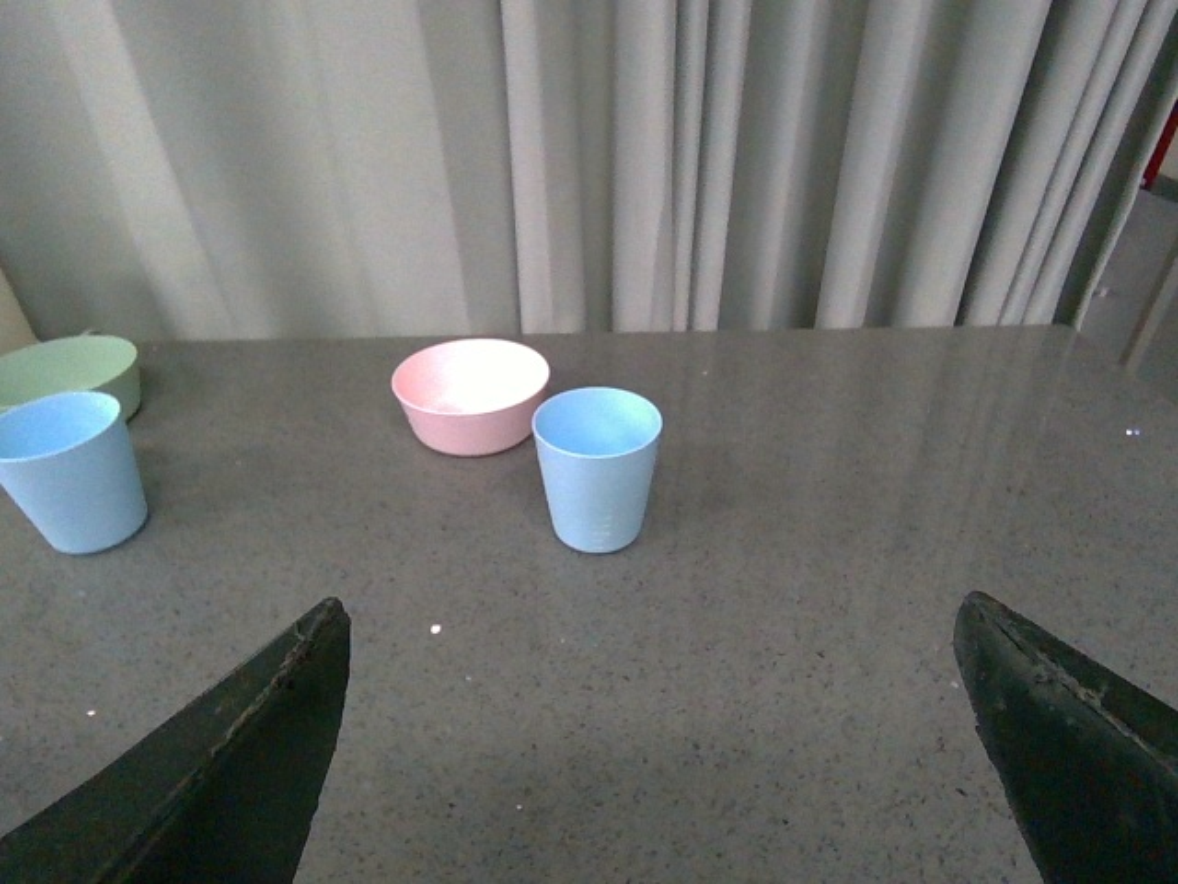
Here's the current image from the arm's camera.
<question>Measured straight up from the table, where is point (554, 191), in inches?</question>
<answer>It's 5.5 inches up.</answer>
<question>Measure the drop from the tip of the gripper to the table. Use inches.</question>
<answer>I'd estimate 9.2 inches.</answer>
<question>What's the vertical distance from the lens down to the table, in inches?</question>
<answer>The camera is at 12.1 inches.</answer>
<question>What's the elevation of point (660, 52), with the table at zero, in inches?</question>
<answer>Its height is 9.8 inches.</answer>
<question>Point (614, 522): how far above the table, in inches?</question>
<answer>It's 1.0 inches up.</answer>
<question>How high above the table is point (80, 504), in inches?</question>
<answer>It's 1.6 inches up.</answer>
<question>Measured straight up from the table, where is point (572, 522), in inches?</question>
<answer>It's 1.0 inches up.</answer>
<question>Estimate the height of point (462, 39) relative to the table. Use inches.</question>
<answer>It's 10.1 inches up.</answer>
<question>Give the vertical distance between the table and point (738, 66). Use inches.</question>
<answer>It's 9.4 inches up.</answer>
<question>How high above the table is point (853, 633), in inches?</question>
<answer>It's 0.0 inches up.</answer>
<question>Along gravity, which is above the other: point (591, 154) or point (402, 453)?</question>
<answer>It's point (591, 154).</answer>
